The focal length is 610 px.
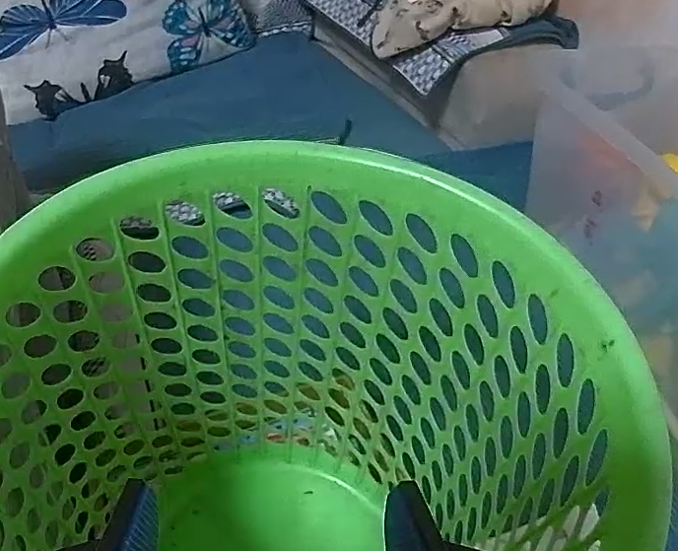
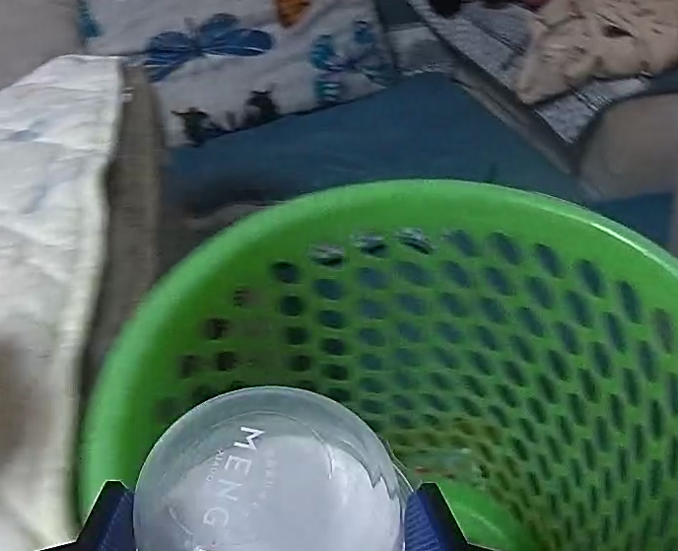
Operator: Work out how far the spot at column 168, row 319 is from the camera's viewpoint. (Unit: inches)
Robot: approximately 9.1 inches
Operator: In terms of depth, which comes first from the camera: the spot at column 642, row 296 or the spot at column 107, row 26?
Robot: the spot at column 642, row 296
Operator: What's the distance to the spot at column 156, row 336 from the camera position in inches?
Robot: approximately 8.8 inches
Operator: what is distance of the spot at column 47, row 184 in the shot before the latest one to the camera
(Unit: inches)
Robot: approximately 32.6 inches
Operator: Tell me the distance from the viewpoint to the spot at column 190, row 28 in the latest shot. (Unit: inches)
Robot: approximately 41.6 inches
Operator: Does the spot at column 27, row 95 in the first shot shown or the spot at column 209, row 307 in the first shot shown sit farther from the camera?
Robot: the spot at column 27, row 95 in the first shot shown
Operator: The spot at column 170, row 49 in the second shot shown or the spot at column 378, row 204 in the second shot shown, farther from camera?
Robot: the spot at column 170, row 49 in the second shot shown
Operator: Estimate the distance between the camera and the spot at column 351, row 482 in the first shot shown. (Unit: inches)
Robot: approximately 16.3 inches
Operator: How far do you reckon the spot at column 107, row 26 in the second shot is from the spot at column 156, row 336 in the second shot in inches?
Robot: approximately 40.5 inches
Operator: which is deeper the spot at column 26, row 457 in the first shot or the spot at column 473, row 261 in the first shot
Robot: the spot at column 473, row 261 in the first shot
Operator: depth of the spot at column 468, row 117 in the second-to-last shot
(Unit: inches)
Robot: approximately 33.4 inches
